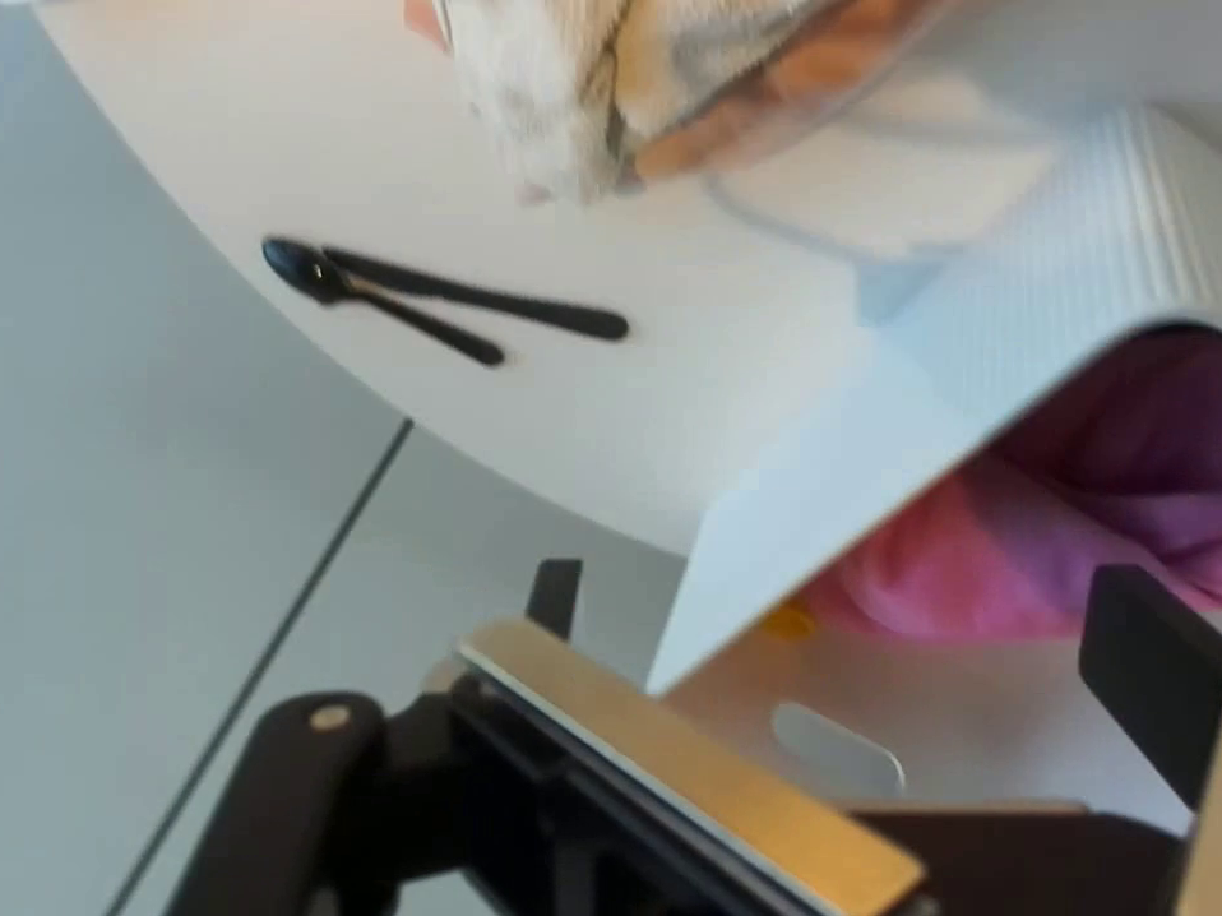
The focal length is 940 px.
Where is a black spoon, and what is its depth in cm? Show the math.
Position in the image: (302, 265)
Opposite edges: (263, 248), (489, 366)
Apparent size = √((489 − 263)² + (366 − 248)²) = 255 px
True size ≈ 15.0 cm
Distance = focal length × true size ÷ apparent size = 940 × 15.0 ÷ 255 = 55.3 cm
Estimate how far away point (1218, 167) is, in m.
0.375
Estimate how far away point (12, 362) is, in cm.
103.8
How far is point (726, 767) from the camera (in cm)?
8.9
